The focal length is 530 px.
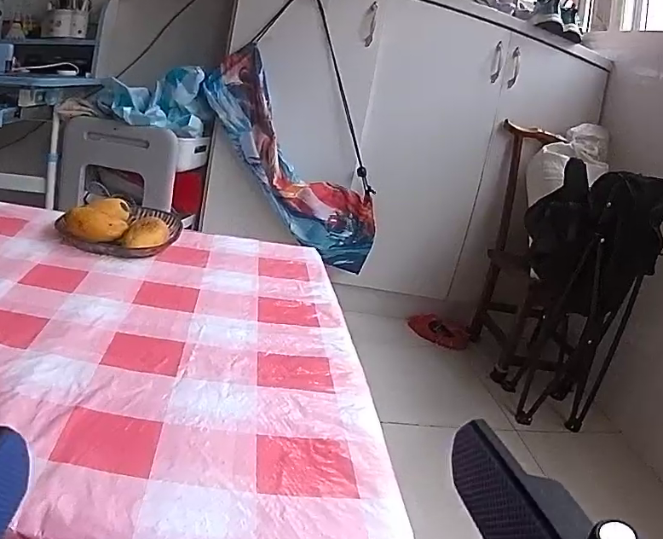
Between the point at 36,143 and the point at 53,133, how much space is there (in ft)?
0.732

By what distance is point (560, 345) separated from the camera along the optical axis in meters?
1.353

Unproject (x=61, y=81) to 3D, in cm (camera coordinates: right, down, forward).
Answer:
(-59.6, -43.7, 102.1)

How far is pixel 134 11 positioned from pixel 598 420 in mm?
1829

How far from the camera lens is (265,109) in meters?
1.312

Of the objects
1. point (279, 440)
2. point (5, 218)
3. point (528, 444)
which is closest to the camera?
point (279, 440)

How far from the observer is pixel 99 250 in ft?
1.710

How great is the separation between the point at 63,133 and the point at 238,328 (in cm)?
114.8

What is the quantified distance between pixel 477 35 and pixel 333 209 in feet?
2.231

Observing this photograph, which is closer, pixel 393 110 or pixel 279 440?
pixel 279 440

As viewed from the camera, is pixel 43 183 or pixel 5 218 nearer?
pixel 5 218

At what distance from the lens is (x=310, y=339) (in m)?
0.445

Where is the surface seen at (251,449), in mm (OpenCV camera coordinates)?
(-44, 105, 290)

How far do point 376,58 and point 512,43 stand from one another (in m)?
0.443

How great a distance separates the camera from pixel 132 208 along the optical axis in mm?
620

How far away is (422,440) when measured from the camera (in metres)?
1.080

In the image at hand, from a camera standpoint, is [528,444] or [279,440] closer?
[279,440]

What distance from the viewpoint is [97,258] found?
509 mm

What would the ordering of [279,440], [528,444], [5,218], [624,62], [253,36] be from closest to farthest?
[279,440] → [5,218] → [528,444] → [253,36] → [624,62]

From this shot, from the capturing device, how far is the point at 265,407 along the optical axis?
1.094 feet

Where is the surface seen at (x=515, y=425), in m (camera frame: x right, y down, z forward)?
(0.473, 0.379, 1.219)

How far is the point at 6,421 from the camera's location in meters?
0.250

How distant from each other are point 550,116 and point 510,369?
0.787 m
